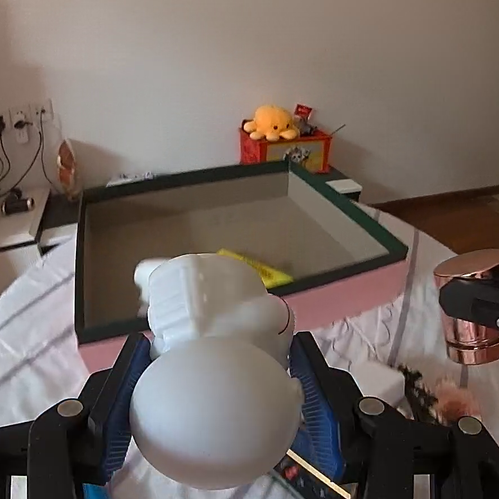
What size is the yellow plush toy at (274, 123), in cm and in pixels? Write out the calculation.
Actual size ≈ 18.1 cm
Opposite edges: (244, 123), (293, 123)
Apparent size = 293 − 244 = 49 px
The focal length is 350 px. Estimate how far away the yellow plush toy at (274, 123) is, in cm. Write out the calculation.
Distance from the camera = focal length × actual size ÷ apparent size = 350 × 18.1 ÷ 49 = 129.3 cm
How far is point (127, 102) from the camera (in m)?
1.175
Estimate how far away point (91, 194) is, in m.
0.390
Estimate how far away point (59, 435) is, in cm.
6.3
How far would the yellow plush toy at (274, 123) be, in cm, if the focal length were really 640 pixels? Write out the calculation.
Distance from the camera = focal length × actual size ÷ apparent size = 640 × 18.1 ÷ 49 = 236.4 cm
